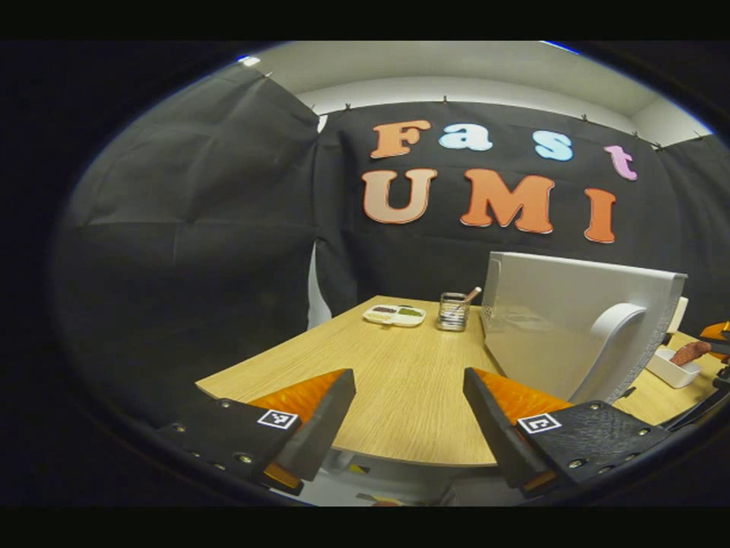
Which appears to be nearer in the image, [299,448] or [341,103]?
[299,448]

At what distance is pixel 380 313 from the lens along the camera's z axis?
701 millimetres

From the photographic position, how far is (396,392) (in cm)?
32.6

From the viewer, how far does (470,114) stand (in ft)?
2.808

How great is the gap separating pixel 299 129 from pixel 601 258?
1.596 m

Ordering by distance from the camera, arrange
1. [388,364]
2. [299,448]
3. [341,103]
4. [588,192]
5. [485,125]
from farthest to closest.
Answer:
[341,103], [485,125], [588,192], [388,364], [299,448]

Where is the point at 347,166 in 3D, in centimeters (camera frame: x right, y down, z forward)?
(-11.1, -61.9, 113.1)

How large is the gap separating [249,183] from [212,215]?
0.219 metres

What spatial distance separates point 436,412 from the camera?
269 mm

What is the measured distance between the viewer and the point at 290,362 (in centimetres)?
39.2

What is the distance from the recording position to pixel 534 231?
78.4 cm

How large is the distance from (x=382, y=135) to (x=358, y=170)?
0.243 meters

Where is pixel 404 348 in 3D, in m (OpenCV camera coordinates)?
(0.079, 0.181, 0.489)

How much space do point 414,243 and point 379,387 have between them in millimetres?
761

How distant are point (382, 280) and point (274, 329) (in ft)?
1.804

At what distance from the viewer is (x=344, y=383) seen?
0.457 ft

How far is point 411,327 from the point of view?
629mm

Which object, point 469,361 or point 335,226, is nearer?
point 469,361

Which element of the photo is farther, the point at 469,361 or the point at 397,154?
the point at 397,154

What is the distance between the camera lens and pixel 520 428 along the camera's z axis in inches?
2.42

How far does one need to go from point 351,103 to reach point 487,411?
1.677 m

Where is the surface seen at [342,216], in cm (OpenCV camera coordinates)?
(-11.7, -32.0, 117.2)

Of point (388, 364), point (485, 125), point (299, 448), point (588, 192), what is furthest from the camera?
point (485, 125)
